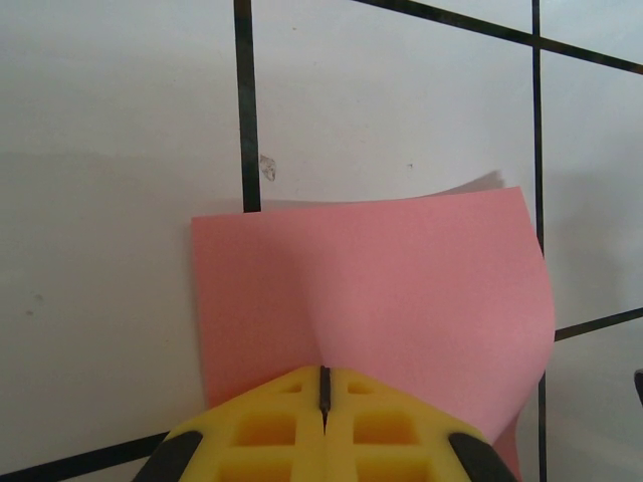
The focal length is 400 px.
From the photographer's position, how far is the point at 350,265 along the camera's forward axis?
9.8 cm

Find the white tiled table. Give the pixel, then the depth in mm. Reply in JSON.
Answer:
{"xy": [121, 121], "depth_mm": 75}

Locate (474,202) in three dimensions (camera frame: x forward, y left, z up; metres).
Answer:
(0.116, -0.045, 0.012)

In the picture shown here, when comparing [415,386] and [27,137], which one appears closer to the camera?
[27,137]

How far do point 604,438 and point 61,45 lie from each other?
0.211 metres

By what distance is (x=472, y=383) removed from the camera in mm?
118

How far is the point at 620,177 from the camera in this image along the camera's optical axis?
15.5 centimetres

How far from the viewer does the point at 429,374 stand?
109mm

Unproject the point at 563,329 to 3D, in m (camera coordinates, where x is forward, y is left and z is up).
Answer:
(0.141, -0.087, -0.031)

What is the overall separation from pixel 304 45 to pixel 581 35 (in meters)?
0.113

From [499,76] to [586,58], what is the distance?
49mm

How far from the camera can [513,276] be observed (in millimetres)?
124

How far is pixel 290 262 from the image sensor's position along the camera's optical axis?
0.090m

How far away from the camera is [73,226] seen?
7.2cm

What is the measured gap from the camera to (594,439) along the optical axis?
5.97 inches

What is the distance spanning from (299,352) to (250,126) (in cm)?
5.2

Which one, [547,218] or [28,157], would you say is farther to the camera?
[547,218]

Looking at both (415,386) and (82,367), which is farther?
(415,386)
